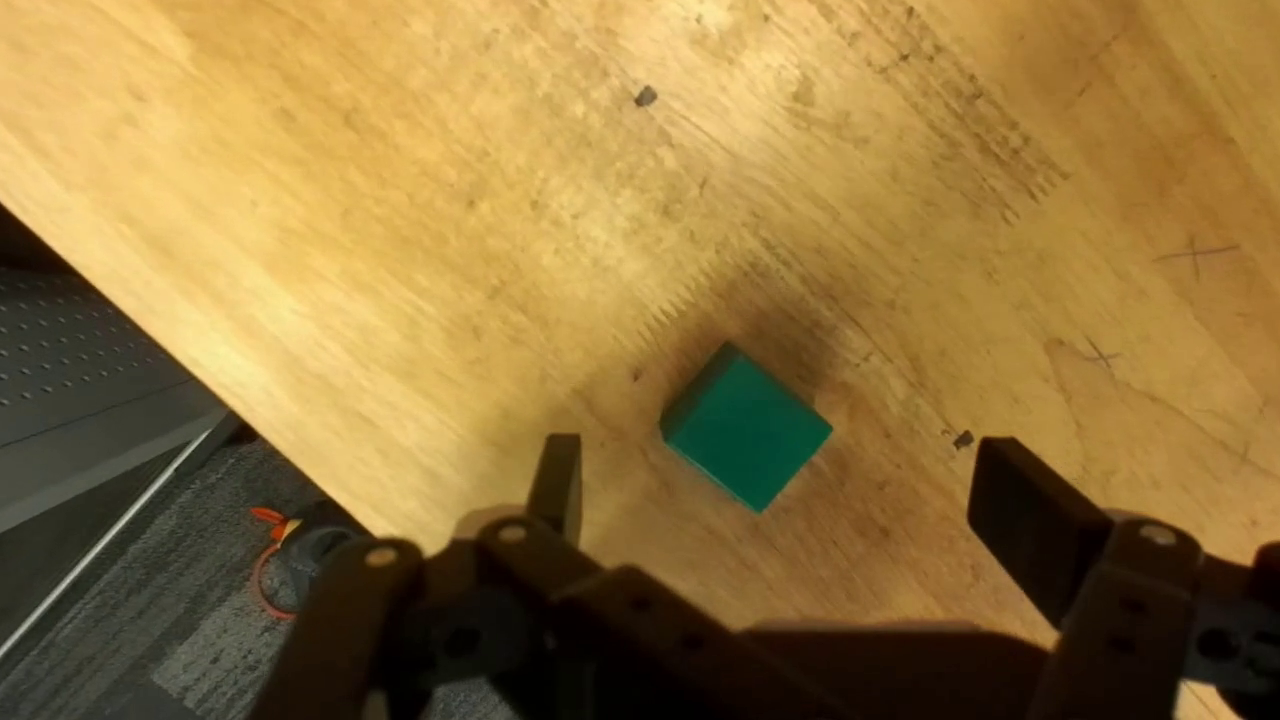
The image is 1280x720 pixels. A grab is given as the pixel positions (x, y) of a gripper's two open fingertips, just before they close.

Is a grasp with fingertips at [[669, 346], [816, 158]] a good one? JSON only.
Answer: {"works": false, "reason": "slips"}

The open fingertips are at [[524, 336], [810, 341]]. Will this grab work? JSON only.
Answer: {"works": false, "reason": "slips"}

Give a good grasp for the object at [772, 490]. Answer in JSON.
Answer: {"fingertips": [[663, 357], [811, 476]]}

